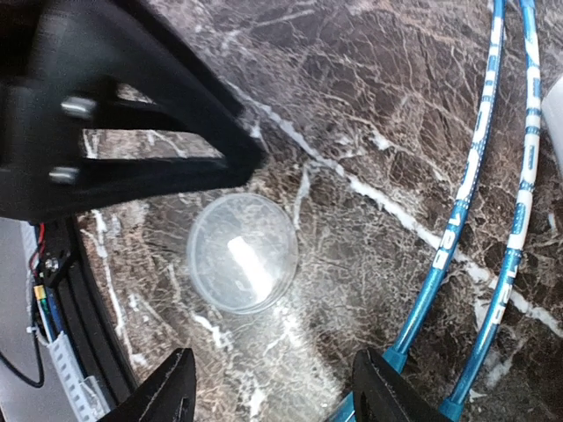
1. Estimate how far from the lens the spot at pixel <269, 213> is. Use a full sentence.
From the lens, the spot at pixel <269, 213> is about 15.8 centimeters away.
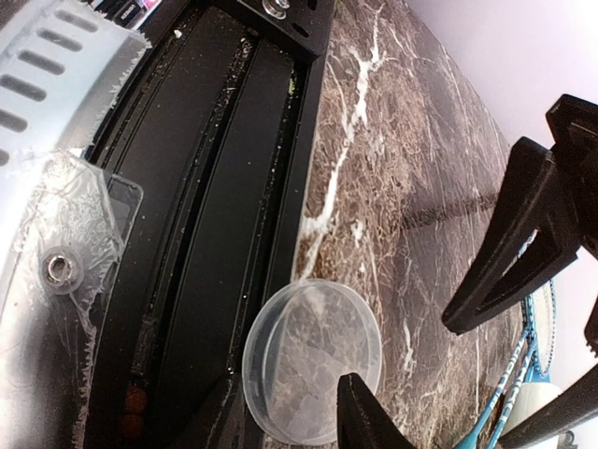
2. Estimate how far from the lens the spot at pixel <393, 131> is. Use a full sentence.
From the lens, the spot at pixel <393, 131> is about 19.0 centimeters away.
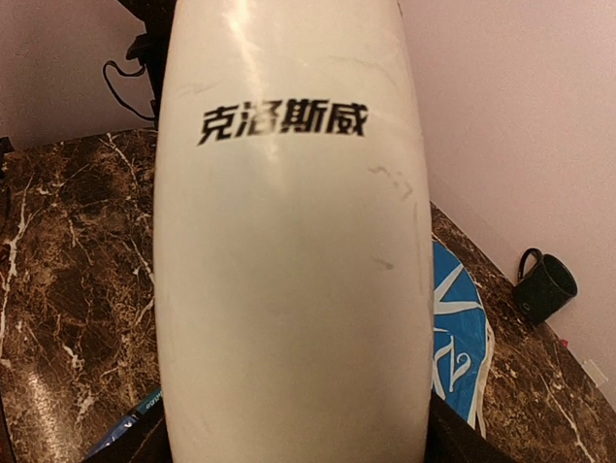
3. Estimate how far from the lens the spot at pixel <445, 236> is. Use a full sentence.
From the lens, the spot at pixel <445, 236> is about 55.0 centimeters away.
